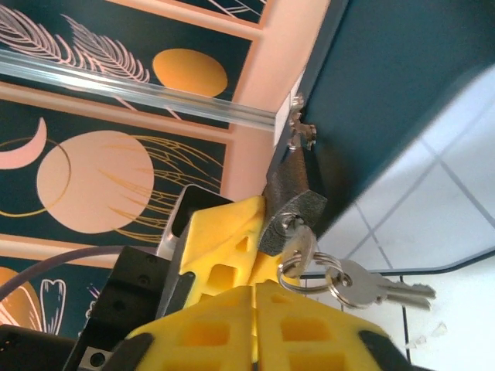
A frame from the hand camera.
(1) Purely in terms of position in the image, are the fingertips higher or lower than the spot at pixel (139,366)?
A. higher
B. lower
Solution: A.
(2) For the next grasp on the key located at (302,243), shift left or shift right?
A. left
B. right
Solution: B.
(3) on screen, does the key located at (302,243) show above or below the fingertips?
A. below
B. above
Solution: B.
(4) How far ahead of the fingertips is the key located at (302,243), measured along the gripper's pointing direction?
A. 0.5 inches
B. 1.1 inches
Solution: A.
